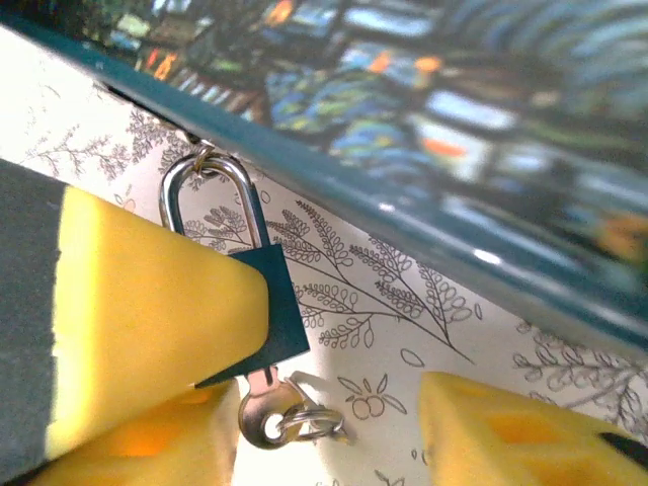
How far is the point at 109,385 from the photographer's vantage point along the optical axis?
0.052 m

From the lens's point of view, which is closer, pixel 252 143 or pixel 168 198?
pixel 252 143

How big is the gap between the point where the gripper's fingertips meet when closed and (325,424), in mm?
17

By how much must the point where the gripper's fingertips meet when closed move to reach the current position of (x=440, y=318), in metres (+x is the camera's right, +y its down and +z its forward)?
(0.027, -0.017, 0.006)

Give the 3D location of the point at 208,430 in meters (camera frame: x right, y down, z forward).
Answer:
(-0.021, 0.034, 0.071)

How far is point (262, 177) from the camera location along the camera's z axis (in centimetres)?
13.7

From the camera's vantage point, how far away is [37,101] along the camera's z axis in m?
0.234

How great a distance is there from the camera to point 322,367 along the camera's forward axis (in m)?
0.110

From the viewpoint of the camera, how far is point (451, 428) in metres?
0.075

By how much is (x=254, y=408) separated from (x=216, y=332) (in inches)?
0.99

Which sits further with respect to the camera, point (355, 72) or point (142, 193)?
point (142, 193)

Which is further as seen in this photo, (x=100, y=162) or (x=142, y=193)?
(x=100, y=162)

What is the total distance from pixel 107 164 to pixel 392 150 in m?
0.172

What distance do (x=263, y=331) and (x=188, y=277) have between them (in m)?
0.021

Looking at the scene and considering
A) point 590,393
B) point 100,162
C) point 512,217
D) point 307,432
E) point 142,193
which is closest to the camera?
point 512,217

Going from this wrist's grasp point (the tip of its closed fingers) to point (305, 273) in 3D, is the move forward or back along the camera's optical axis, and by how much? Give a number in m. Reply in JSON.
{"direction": "forward", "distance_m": 0.027}

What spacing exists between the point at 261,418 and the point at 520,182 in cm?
6.9

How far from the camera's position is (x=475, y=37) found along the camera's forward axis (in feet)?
0.192

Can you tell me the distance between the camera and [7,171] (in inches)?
2.04

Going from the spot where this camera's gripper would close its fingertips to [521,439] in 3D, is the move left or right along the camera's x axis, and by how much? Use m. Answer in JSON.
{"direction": "right", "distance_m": 0.036}

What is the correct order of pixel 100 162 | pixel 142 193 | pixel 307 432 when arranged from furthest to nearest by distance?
1. pixel 100 162
2. pixel 142 193
3. pixel 307 432

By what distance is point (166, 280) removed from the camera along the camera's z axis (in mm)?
61

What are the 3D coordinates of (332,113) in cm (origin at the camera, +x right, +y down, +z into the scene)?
(0.1, -2.0, 6.2)

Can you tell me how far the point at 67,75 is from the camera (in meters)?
0.225

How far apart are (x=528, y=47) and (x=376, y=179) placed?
29mm

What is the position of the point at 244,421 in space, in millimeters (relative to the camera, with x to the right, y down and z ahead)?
(-17, 38, 83)

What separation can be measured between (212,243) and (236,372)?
73 millimetres
